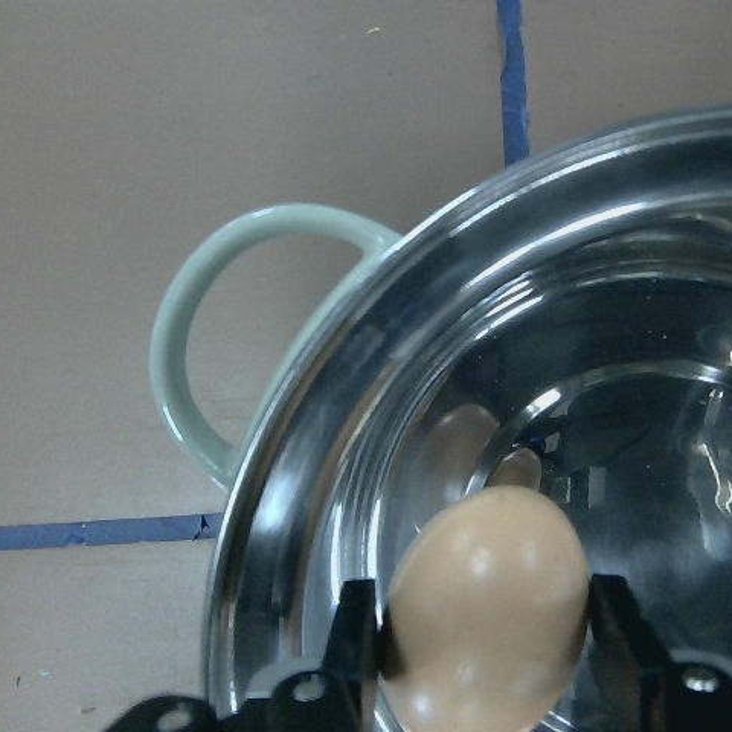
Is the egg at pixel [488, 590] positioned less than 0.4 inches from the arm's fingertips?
No.
